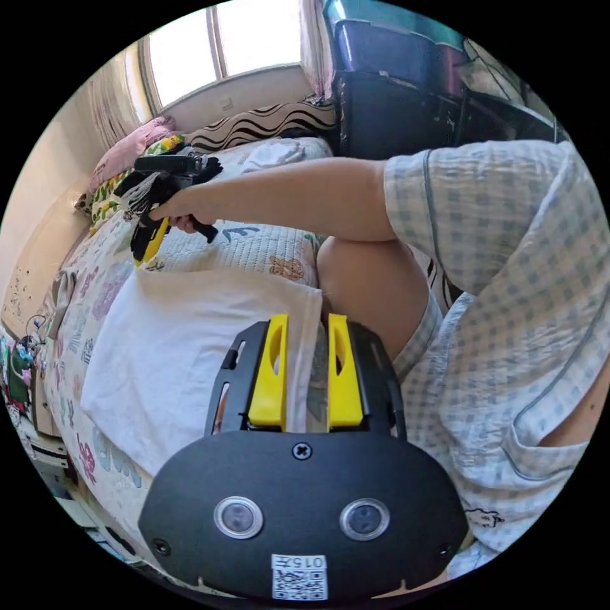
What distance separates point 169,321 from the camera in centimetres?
21.0

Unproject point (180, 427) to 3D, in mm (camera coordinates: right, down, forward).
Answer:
(-145, 133, 145)

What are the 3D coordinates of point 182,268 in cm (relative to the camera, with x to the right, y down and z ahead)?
(-22.2, -7.5, 26.3)

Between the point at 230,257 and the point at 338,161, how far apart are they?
20.6 centimetres

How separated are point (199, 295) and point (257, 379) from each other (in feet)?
0.67

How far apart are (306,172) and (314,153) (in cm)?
55.2

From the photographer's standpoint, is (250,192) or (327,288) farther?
(327,288)

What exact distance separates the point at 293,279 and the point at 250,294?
6.7 cm

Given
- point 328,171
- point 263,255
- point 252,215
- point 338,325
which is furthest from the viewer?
point 263,255

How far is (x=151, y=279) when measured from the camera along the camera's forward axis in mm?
254

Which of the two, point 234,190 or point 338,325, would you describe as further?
point 234,190

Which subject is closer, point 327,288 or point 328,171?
point 328,171

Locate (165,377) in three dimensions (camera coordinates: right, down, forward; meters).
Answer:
(-0.180, 0.083, 0.173)

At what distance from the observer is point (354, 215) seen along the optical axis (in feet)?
0.60

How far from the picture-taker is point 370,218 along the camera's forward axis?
18.1cm

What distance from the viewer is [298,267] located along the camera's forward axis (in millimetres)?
268

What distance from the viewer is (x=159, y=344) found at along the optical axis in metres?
0.20

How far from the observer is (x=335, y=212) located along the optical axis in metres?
0.19

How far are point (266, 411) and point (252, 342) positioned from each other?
0.132 ft

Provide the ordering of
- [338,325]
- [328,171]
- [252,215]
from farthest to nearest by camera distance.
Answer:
[252,215] → [328,171] → [338,325]

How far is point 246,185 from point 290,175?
0.06 m

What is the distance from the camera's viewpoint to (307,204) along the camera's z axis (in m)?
0.18

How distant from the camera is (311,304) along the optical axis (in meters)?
0.23
